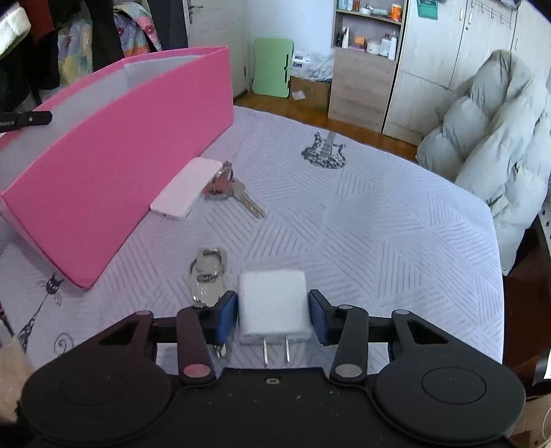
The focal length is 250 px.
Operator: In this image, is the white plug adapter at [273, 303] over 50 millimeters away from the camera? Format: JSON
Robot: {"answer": true}
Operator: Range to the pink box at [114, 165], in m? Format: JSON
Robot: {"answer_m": 0.156}
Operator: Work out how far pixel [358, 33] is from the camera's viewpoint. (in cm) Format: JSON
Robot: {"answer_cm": 140.5}
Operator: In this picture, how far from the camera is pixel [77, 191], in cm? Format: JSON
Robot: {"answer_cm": 13.0}
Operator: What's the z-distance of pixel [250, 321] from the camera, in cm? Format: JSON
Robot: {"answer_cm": 12.3}
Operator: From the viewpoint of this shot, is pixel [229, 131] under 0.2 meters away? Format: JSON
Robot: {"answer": false}
